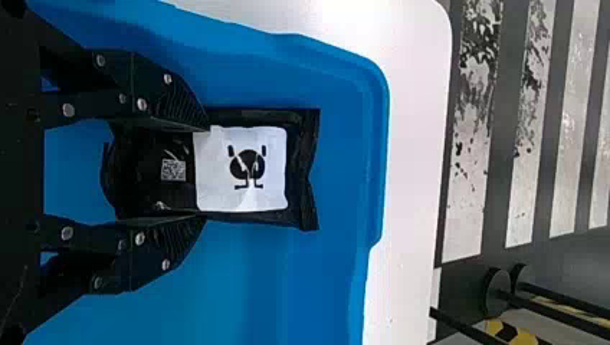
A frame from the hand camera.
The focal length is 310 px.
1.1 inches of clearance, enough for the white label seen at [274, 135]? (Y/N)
N.
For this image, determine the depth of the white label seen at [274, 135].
~8.4 inches.
